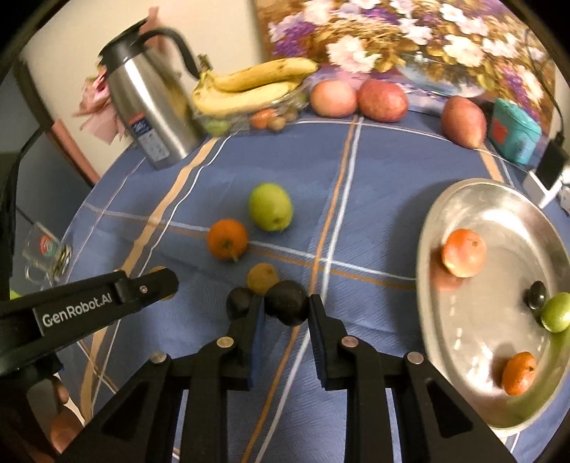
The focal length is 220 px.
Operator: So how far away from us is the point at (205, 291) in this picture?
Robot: Its depth is about 18.2 centimeters.
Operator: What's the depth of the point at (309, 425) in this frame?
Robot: Looks like 10.4 centimeters.
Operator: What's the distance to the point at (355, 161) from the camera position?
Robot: The point at (355, 161) sits about 23.3 centimeters away.
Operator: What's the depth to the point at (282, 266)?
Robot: 18.1 centimeters.
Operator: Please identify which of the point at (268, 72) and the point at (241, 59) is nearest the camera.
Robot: Should be the point at (268, 72).
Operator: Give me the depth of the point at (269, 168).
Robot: 25.7 centimeters from the camera.
